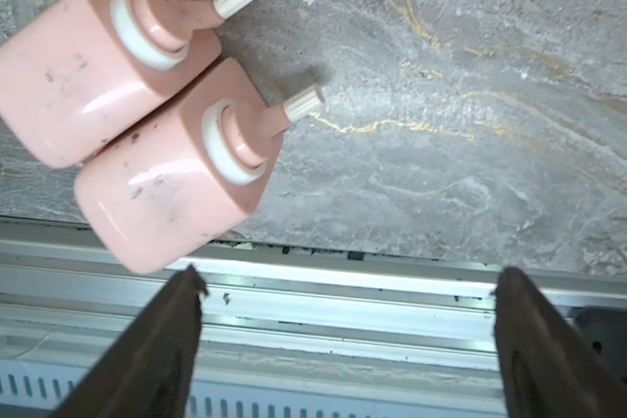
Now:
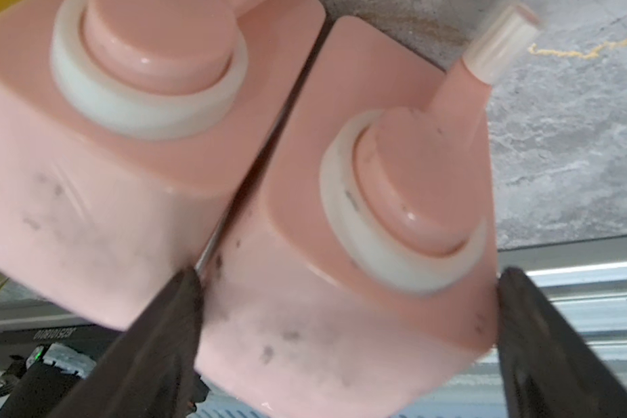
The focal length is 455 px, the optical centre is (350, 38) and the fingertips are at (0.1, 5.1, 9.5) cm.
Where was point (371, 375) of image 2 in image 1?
[188, 216]
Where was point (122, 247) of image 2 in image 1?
[95, 107]
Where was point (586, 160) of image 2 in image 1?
[324, 192]
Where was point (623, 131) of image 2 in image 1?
[346, 180]
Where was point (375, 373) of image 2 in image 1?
[190, 215]
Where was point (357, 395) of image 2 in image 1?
[173, 230]
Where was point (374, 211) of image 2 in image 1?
[225, 137]
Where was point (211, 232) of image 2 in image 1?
[140, 118]
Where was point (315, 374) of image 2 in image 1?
[157, 210]
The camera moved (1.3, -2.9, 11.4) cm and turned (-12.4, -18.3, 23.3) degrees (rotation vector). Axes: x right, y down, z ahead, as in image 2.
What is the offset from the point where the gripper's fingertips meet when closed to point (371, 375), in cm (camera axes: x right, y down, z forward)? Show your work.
In image 1: (188, 216)
Lens distortion: small
With the camera's turn undone = (188, 216) rotated by (12.4, 18.3, -23.3) degrees = (397, 123)
Disparity in y = 123 - 375 = -252 px
Pixels from centre = 123 - 38 = 85 px
Depth = (focal length × move down - pixels from centre × move ahead) / disparity = (455 × (-2.9) - 85 × 11.4) / (-252) = (-1319.5 - 969) / (-252) = -2288.5 / (-252) = 9.1 cm
Right of the camera ≈ 0.4 cm
Down from the camera ≈ 6.3 cm
From the fingertips = (right, down, depth) - fingertips = (0.4, 6.3, 9.1) - (0.1, 5.1, 9.5) = (0.3, 1.2, -0.4) cm
Between the fingers? yes
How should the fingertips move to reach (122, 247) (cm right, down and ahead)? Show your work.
In image 1: (95, 107)
Lens distortion: small
With the camera's turn undone = (95, 107) rotated by (12.4, 18.3, -23.3) degrees = (285, 64)
Disparity in y = 64 - 247 = -183 px
Pixels from centre = 64 - 38 = 26 px
Depth = (focal length × move down - pixels from centre × move ahead) / disparity = (455 × (-2.9) - 26 × 11.4) / (-183) = (-1319.5 - 296.4) / (-183) = -1615.9 / (-183) = 8.8 cm
Right of the camera ≈ -4.4 cm
Down from the camera ≈ 3.8 cm
From the fingertips = (right, down, depth) - fingertips = (-4.4, 3.8, 8.8) - (0.1, 5.1, 9.5) = (-4.5, -1.3, -0.7) cm
Between the fingers? maybe
